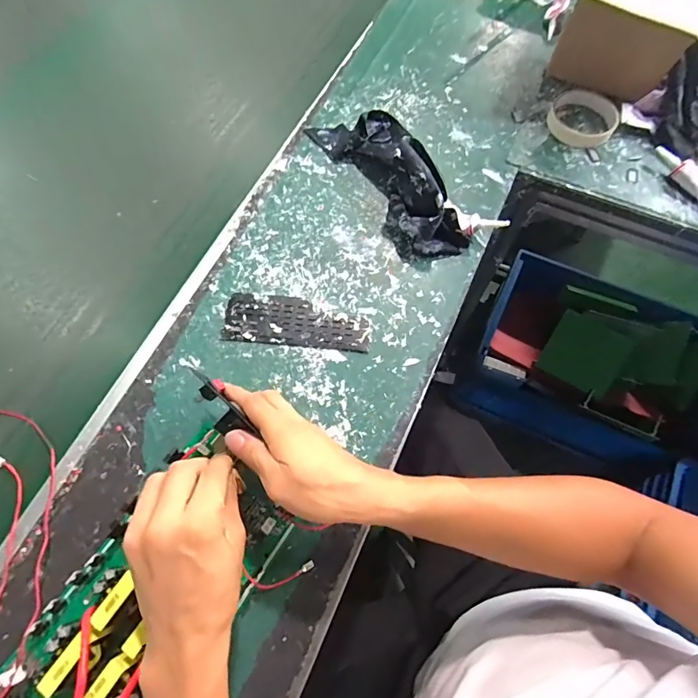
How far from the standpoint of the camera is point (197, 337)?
1.468 ft

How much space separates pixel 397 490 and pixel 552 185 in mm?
446

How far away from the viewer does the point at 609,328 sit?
0.980 meters

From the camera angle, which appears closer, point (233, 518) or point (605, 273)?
point (233, 518)

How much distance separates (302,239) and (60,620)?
0.421 metres

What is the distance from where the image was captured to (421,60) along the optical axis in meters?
0.606

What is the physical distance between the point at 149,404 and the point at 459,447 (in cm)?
41.0

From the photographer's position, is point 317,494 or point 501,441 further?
point 501,441

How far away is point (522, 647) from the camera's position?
0.366 metres

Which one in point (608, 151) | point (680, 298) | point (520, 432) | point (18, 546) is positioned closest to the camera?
point (18, 546)

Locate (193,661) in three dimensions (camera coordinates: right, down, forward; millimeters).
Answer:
(-95, 192, 260)

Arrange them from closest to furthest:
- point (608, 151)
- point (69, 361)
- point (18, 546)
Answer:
point (18, 546)
point (69, 361)
point (608, 151)

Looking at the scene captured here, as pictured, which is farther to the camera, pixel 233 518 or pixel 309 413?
pixel 309 413

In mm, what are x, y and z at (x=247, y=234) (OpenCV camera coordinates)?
(-119, -134, 495)

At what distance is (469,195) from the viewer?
526mm

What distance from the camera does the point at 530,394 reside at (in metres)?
1.016

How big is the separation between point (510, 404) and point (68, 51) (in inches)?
44.50

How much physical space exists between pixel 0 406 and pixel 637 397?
117.2 centimetres

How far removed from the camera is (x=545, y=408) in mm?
1011

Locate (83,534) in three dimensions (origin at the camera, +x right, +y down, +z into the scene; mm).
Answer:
(-237, 166, 378)

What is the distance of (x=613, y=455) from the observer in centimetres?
95.1

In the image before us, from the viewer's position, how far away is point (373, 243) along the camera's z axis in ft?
1.620

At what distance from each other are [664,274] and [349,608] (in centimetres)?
126.5
